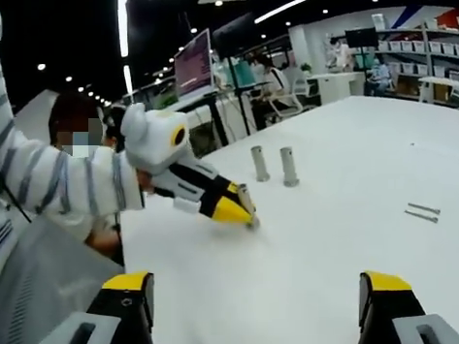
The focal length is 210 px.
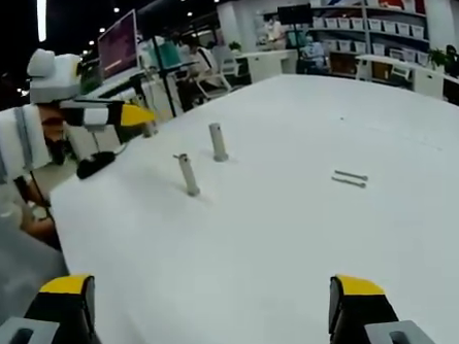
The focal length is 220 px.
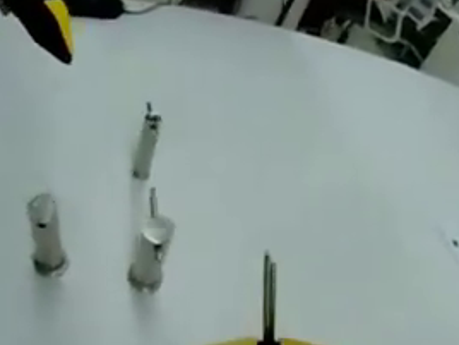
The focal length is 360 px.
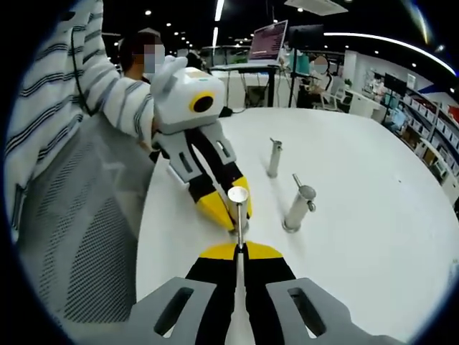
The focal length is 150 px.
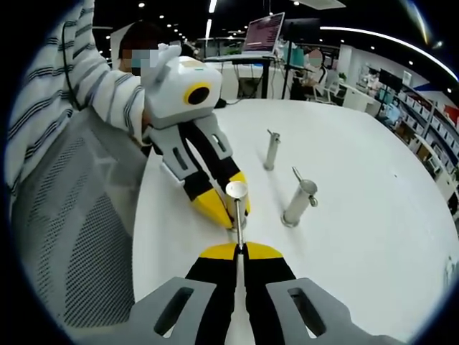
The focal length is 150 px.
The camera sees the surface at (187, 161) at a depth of 5.6 inches.
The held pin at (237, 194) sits 5.1 inches from the camera.
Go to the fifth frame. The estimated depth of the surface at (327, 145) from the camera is 12.3 inches.
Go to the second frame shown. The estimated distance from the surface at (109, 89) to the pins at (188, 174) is 19.6 inches.
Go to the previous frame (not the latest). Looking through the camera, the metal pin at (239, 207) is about 5.6 inches away.
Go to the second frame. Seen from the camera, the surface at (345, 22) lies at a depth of 135.4 inches.
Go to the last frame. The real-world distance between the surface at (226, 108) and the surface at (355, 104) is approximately 125.5 inches.
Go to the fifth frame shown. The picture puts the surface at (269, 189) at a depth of 8.5 inches.
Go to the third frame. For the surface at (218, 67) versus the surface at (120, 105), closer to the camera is the surface at (120, 105).
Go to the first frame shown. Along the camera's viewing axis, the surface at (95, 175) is 9.3 inches out.
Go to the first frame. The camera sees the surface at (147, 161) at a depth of 8.8 inches.
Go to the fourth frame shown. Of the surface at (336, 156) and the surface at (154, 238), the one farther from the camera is the surface at (336, 156).
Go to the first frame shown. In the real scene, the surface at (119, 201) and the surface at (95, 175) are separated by 2.0 inches, point to point.
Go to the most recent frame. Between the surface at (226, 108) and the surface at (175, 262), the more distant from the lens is the surface at (226, 108).
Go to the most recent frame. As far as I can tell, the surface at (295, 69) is 54.9 inches from the camera.
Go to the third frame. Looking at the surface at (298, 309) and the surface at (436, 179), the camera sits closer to the surface at (298, 309).
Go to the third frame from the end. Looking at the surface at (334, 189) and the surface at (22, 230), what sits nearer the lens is the surface at (22, 230).
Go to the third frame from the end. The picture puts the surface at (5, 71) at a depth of 13.2 inches.
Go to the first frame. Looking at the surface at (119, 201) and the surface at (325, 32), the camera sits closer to the surface at (119, 201).
